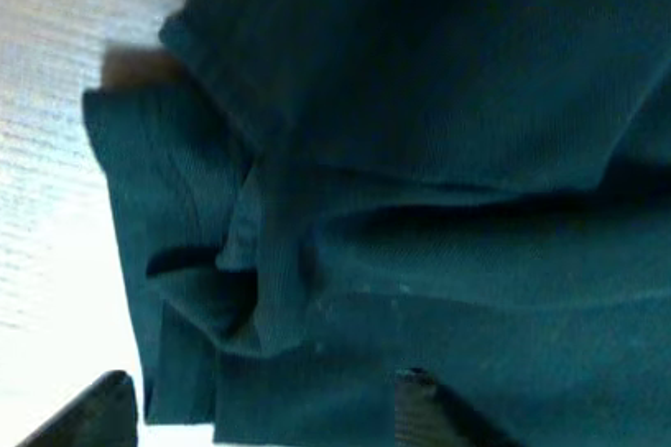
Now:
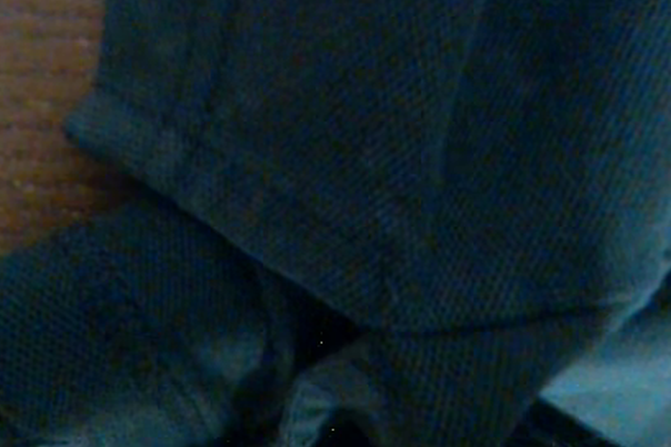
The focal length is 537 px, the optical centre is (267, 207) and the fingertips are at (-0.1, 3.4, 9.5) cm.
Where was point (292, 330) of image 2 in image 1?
[243, 168]
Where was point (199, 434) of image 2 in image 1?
[196, 233]
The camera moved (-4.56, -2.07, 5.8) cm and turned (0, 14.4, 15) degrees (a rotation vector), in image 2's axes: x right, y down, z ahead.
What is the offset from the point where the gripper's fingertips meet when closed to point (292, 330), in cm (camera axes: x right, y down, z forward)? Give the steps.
Match in image 1: (243, 168)
Lens distortion: small
With the camera's turn undone = (243, 168) rotated by (0, -14.4, -15) degrees = (95, 192)
Parallax in x = 95 − 292 = -197 px
Pixels from centre = 95 − 267 = -172 px
Depth = (focal length × move right − pixels from centre × move ahead) / parallax = (537 × (-4.56) − (-172) × 5.8) / (-197) = (-2448.72 − (-997.6)) / (-197) = -1451.12 / (-197) = 7.4 cm
Right of the camera = (x − centre x) × depth / focal length = (292 − 267) × 7.4 / 537 = 0.3 cm
Down from the camera = (y − centre y) × depth / focal length = (330 − 207) × 7.4 / 537 = 1.7 cm
Offset = (right, down, depth) − fingertips = (0.3, 1.7, 7.4) − (-0.1, 3.4, 9.5) = (0.4, -1.7, -2.1) cm
Would the fingertips close on that exact spot? no
